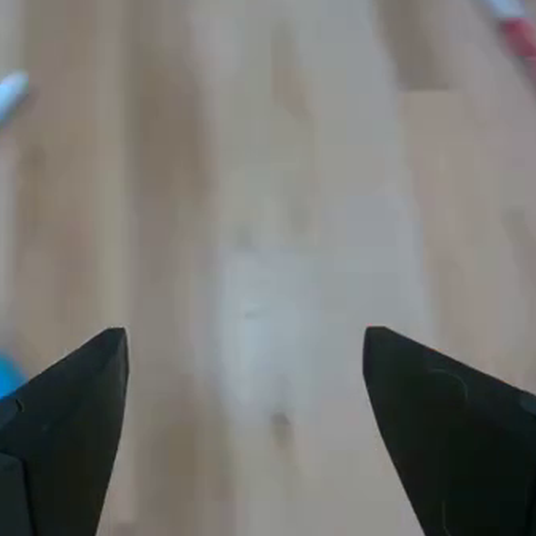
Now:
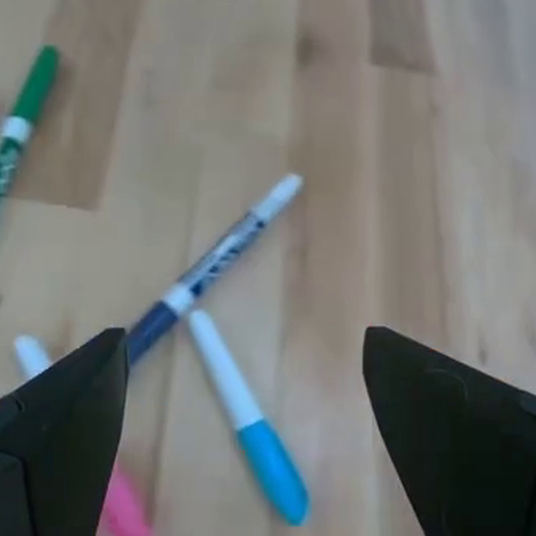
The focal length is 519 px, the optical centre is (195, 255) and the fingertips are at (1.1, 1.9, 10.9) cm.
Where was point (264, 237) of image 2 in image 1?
out of view
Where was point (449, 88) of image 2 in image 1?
out of view
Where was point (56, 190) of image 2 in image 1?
out of view
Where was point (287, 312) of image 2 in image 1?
[18, 231]
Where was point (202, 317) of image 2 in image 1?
out of view
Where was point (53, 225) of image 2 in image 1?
out of view
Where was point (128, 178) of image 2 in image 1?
out of view
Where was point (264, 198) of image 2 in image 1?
out of view
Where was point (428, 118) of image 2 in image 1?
out of view
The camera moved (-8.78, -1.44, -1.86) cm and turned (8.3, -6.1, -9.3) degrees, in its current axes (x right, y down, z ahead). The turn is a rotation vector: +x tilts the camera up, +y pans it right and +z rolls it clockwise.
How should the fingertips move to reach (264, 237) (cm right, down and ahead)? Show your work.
Same point in image 1: out of view, so can't triangulate
Estimated depth: about 24.0 cm
Right of the camera = (x - centre x) * depth / focal length = (264 - 195) * 24.0 / 519 = 3.2 cm
Down from the camera = (y - centre y) * depth / focal length = (237 - 255) * 24.0 / 519 = -0.8 cm
Offset = (right, down, depth) - fingertips = (3.2, -0.8, 24.0) - (1.1, 1.9, 10.9) = (2.1, -2.7, 13.1) cm
Between the fingers? no
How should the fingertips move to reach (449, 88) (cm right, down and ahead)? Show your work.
Same point in image 1: out of view, so can't triangulate
Estimated depth: about 28.7 cm
Right of the camera: about 14.2 cm
Down from the camera: about -9.4 cm
Offset = (right, down, depth) - fingertips = (14.2, -9.4, 28.7) - (1.1, 1.9, 10.9) = (13.1, -11.3, 17.8) cm
Between the fingers? no
